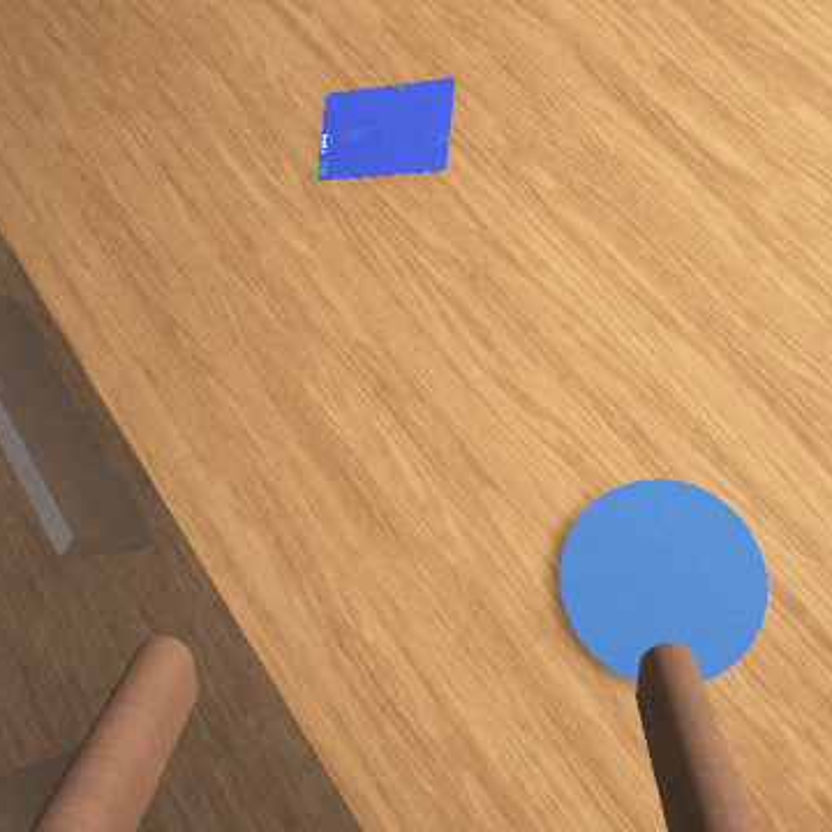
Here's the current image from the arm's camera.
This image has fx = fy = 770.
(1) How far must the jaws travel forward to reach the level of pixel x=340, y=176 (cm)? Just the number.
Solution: 37.2
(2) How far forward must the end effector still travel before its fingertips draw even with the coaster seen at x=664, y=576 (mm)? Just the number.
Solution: 195
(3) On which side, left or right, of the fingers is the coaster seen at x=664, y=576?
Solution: right
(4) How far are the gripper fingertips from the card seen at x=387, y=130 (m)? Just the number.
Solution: 0.381
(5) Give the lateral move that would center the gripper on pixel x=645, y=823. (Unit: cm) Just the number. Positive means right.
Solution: +8.6
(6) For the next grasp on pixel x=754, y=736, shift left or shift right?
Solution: right
